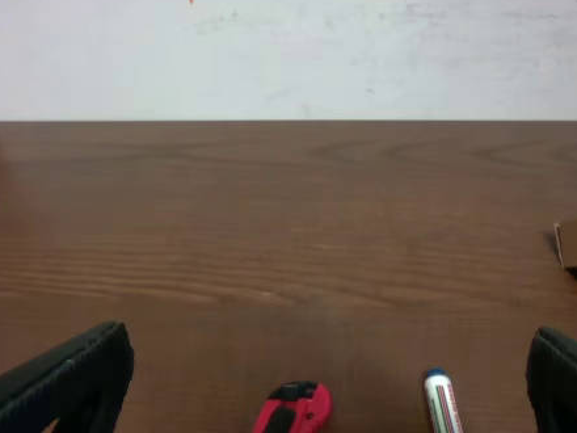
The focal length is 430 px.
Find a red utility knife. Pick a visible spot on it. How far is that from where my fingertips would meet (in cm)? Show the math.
Where the fingertips would meet: at (322, 348), depth ≈ 9.5 cm
Red utility knife: at (298, 406), depth ≈ 24.4 cm
Ahead = object depth - fingertip depth = 24.4 - 9.5 = 14.9 cm
Right of the fingertips ≈ -1.5 cm
Down from the fingertips ≈ 8.6 cm
Total distance = √(ahead² + right² + down²) = √(14.9² + (-1.5)² + 8.6²) = 17.3 cm
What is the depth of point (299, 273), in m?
0.352
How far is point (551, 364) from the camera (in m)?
0.086
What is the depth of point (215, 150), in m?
0.543
